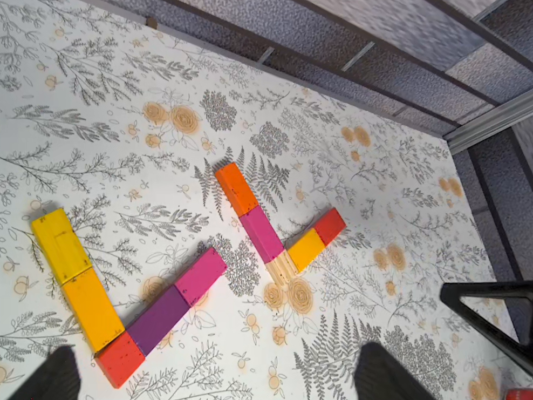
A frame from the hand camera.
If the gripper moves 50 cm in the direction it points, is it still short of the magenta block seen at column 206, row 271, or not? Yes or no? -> No
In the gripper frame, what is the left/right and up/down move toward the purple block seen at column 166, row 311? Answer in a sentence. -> The alignment correction needed for the purple block seen at column 166, row 311 in the gripper frame is 4.4 cm to the left and 19.4 cm down.
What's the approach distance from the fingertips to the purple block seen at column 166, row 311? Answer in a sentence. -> In the gripper's forward direction, the gap from the tips to the purple block seen at column 166, row 311 measures 18.4 cm.
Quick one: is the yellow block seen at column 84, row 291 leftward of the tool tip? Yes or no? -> Yes
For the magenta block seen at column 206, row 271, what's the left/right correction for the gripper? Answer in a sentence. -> To line the gripper up with the magenta block seen at column 206, row 271, it needs to move 0.7 cm to the left.
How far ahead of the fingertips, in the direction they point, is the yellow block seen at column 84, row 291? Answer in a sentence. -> In the gripper's forward direction, the gap from the tips to the yellow block seen at column 84, row 291 measures 17.1 cm.
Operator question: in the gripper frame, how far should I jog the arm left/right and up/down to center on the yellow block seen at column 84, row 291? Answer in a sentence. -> The in-plane displacement from the gripper axis to the yellow block seen at column 84, row 291 amounts to 11.3 cm to the left and 15.7 cm down.
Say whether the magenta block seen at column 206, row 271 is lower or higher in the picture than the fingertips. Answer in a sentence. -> In the picture, the magenta block seen at column 206, row 271 appears higher than the fingertips.
